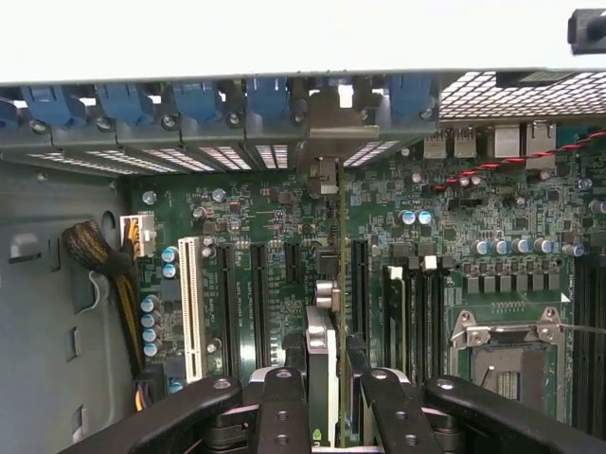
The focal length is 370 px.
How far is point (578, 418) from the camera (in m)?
0.24
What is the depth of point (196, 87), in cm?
10.0
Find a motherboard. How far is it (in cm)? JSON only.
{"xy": [461, 260], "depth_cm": 23.3}
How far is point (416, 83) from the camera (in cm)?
10.3
